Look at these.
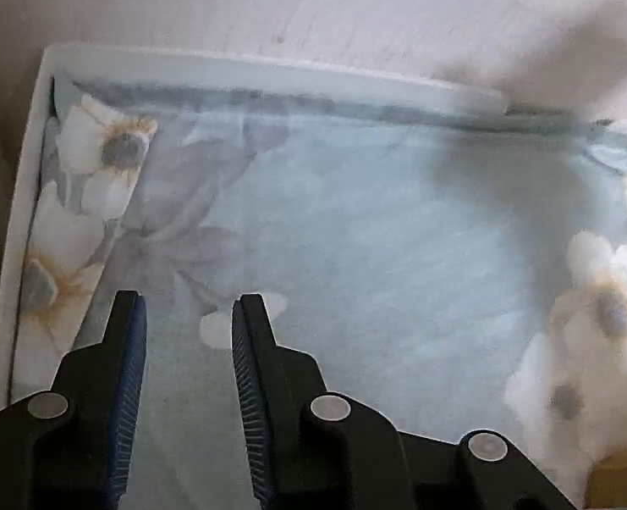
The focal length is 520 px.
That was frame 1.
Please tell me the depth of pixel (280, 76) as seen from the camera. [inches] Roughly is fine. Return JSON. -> {"estimate_in": 10}
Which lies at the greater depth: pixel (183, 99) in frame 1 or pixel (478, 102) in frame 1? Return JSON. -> {"estimate": "pixel (478, 102) in frame 1"}
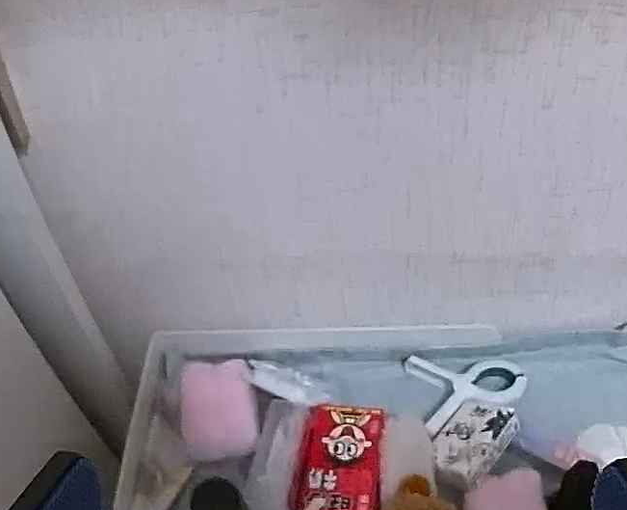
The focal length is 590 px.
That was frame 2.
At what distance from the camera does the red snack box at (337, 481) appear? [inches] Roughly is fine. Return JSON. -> {"estimate_in": 15}
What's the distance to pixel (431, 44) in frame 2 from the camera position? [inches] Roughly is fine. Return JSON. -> {"estimate_in": 12}
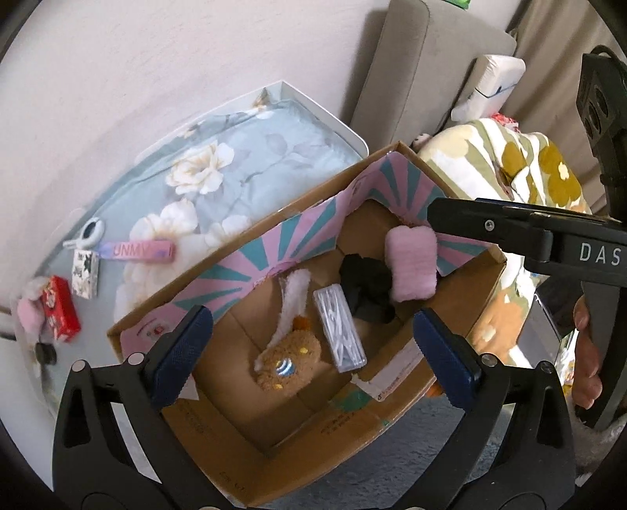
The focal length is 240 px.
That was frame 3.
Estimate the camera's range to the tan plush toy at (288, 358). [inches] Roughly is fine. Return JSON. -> {"estimate_in": 8}
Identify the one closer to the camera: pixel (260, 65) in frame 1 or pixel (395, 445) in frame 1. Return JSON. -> {"estimate": "pixel (395, 445) in frame 1"}
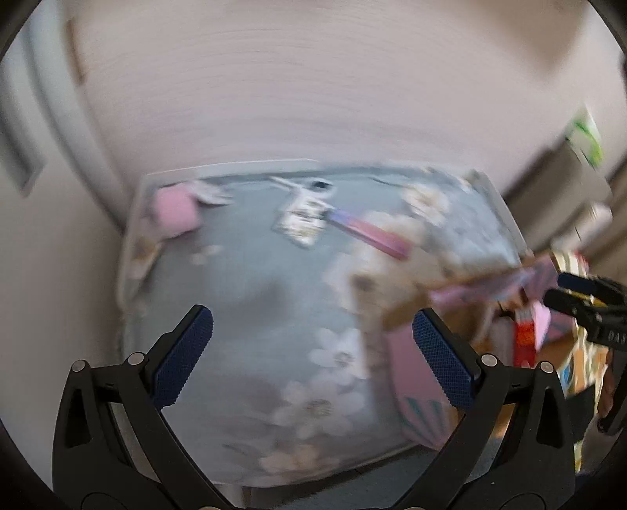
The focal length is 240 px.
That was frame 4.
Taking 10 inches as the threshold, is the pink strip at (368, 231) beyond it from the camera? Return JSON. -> {"estimate": true}
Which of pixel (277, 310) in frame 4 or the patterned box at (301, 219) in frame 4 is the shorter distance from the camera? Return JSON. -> {"estimate": "pixel (277, 310) in frame 4"}
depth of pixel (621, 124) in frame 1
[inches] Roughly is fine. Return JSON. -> {"estimate_in": 13}
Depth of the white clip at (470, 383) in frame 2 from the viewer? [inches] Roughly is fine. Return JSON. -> {"estimate_in": 17}
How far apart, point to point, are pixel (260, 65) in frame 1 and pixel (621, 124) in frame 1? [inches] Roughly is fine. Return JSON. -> {"estimate_in": 11}
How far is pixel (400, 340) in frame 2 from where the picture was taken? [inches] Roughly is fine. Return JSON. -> {"estimate_in": 17}
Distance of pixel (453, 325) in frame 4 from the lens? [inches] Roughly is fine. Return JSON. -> {"estimate_in": 11}
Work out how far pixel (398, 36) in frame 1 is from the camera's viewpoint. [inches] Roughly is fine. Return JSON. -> {"estimate_in": 9}
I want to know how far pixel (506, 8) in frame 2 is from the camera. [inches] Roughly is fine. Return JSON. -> {"estimate_in": 11}
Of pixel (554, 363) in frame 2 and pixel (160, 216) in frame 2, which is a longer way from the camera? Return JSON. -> {"estimate": "pixel (554, 363) in frame 2"}
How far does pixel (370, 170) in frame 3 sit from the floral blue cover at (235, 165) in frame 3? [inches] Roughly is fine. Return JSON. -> {"estimate_in": 7}
